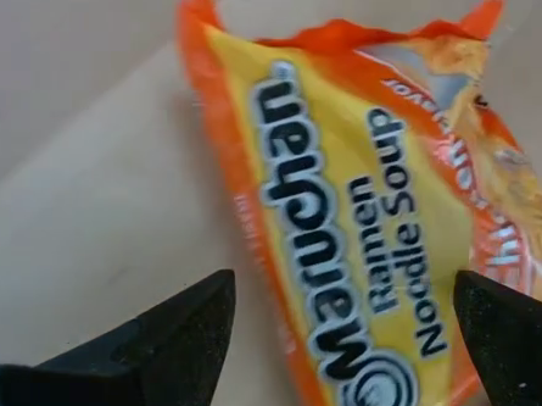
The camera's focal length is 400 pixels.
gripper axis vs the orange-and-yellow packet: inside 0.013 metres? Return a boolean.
False

